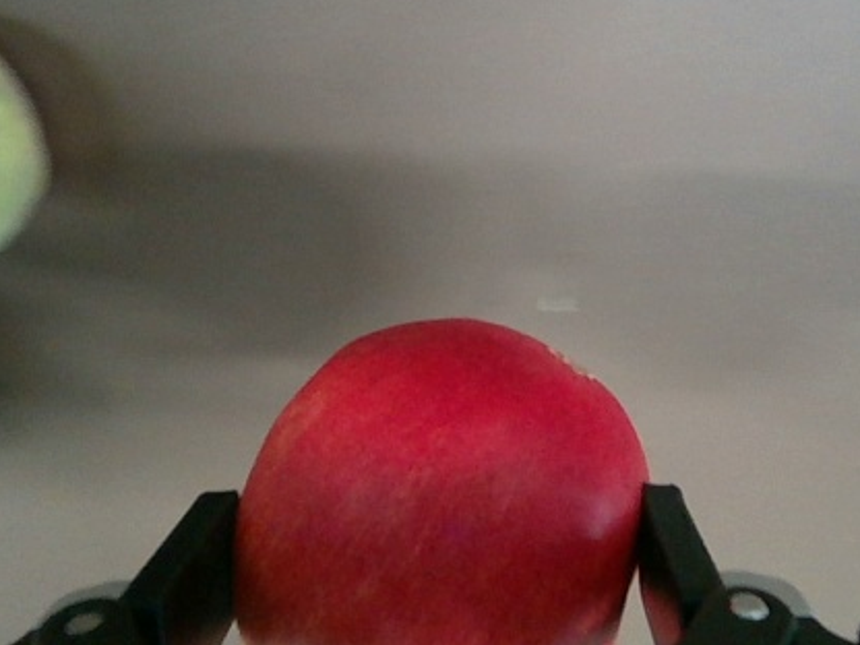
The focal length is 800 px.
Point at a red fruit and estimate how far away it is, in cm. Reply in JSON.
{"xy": [439, 505], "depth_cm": 12.1}
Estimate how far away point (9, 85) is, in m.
0.223
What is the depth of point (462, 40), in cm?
23.2
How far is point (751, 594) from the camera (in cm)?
11.0
